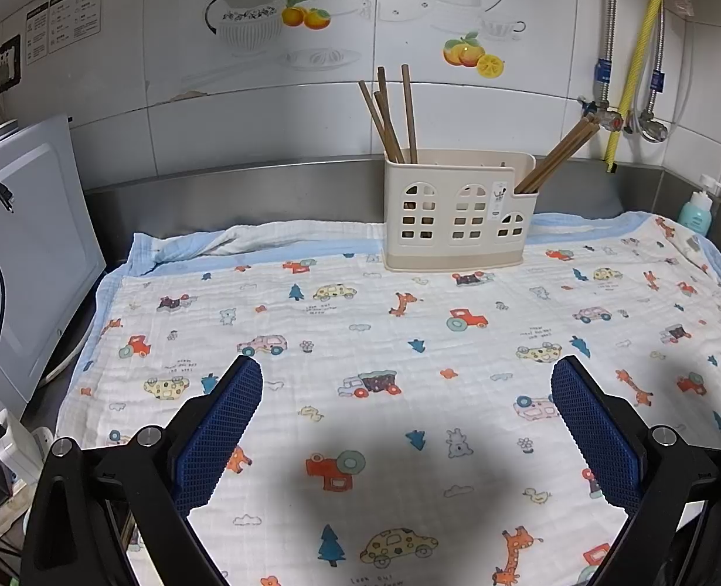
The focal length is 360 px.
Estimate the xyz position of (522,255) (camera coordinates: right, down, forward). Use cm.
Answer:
(22.2, -5.0, 46.1)

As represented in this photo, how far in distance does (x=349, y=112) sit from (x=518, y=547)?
1.714 ft

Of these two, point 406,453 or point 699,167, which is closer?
point 406,453

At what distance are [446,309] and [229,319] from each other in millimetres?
244

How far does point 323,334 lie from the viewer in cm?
37.0

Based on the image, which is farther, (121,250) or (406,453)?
(121,250)

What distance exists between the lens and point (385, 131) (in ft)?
1.264

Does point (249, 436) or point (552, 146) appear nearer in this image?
point (249, 436)

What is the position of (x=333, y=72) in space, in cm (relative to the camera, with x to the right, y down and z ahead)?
(-4.4, -29.3, 42.0)

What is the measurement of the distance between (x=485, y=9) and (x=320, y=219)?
0.400m

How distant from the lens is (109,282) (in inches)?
16.89

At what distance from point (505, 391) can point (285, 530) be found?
221 millimetres

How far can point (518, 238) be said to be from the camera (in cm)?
43.9

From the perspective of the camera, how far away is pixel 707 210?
0.421 metres

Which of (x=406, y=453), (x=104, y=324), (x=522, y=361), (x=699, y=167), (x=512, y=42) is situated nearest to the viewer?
(x=406, y=453)

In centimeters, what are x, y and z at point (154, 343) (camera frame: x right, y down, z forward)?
(-23.1, 6.1, 35.5)

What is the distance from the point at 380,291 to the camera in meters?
0.426

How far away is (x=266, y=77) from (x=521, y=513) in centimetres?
55.1

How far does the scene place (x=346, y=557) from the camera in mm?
195

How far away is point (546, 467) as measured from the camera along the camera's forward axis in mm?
235

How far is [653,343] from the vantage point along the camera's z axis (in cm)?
32.0

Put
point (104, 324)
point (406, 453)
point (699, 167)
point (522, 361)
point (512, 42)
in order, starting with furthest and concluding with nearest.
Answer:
1. point (699, 167)
2. point (512, 42)
3. point (104, 324)
4. point (522, 361)
5. point (406, 453)

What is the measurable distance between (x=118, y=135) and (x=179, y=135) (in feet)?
0.362
